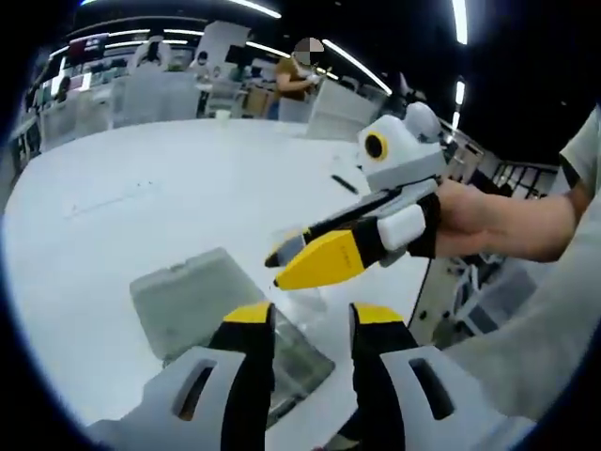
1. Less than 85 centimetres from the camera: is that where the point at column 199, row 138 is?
Yes
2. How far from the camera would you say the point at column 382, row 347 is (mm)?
62 millimetres
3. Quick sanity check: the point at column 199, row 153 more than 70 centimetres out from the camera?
No
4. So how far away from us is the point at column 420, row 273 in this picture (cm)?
45.5 centimetres
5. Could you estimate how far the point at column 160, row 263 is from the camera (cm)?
24.8 centimetres
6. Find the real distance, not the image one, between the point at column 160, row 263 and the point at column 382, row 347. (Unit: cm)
32.6 centimetres
